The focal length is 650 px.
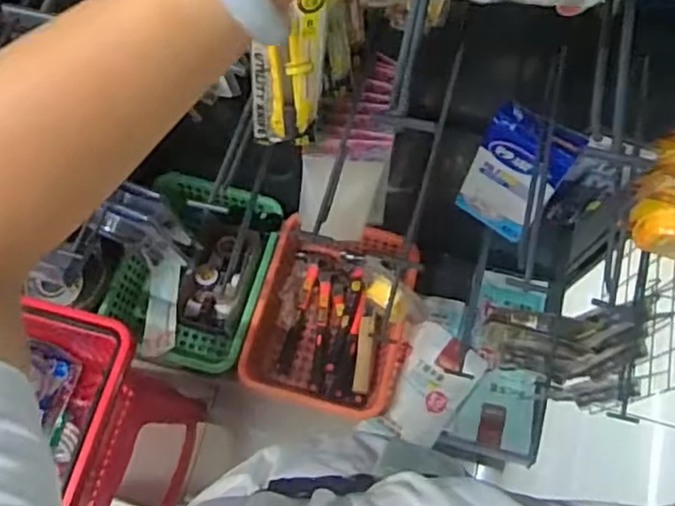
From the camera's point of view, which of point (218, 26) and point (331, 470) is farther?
point (331, 470)

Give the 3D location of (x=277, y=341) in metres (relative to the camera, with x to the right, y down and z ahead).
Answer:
(-0.121, 0.177, 1.309)

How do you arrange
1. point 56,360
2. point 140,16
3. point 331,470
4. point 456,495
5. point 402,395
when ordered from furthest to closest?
1. point 402,395
2. point 56,360
3. point 331,470
4. point 456,495
5. point 140,16

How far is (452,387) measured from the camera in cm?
125.6

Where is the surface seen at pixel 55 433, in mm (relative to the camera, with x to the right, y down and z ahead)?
(-398, 255, 917)

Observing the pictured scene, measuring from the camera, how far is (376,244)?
4.431 feet

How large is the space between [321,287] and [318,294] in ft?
0.053

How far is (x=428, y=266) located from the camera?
130.0 centimetres

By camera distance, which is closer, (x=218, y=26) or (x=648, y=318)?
(x=218, y=26)

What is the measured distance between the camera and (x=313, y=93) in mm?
572

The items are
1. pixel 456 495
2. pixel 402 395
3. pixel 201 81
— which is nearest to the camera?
pixel 201 81

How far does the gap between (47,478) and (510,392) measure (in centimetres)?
114.5

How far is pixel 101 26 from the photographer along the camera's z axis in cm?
23.8

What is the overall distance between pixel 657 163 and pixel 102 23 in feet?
2.086

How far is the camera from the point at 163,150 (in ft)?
3.302

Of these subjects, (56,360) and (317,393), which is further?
(317,393)

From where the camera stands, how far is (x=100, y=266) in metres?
1.280

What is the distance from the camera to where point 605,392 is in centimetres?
89.8

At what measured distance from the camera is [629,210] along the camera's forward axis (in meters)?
0.747

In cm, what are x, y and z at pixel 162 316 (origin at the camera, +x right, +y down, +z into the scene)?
(-34.3, 12.4, 127.3)

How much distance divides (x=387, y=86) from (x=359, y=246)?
0.677 m

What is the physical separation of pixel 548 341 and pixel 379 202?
0.567 metres

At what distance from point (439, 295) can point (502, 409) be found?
25.2 centimetres
